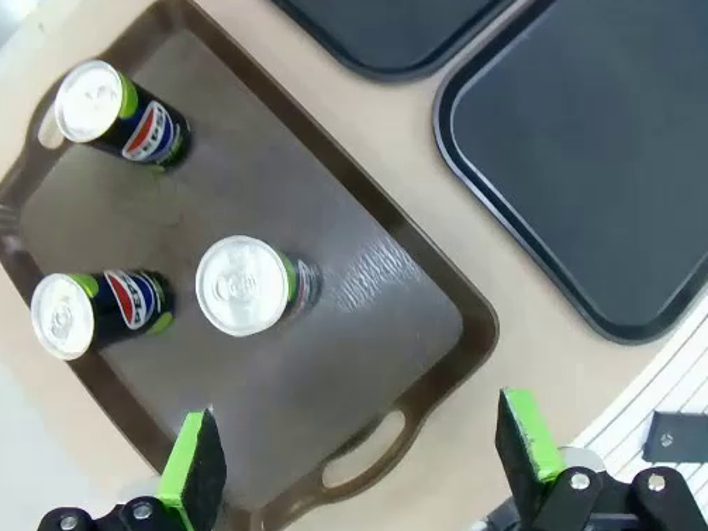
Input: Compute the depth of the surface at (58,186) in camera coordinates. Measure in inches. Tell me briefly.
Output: The range from the camera to the surface at (58,186) is 15.8 in.
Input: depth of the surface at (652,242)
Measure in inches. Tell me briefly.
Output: Along the camera's viewing axis, the surface at (652,242) is 14.2 in out.
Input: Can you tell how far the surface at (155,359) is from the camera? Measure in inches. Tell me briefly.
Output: The camera is separated from the surface at (155,359) by 15.7 in.
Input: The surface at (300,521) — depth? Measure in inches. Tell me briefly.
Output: The surface at (300,521) appears at a camera distance of 15.4 in.
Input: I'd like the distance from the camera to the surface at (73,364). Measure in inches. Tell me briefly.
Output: The camera is separated from the surface at (73,364) by 15.1 in.
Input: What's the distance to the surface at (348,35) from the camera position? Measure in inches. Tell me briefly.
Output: From the viewpoint of this photo, the surface at (348,35) is 14.9 in away.
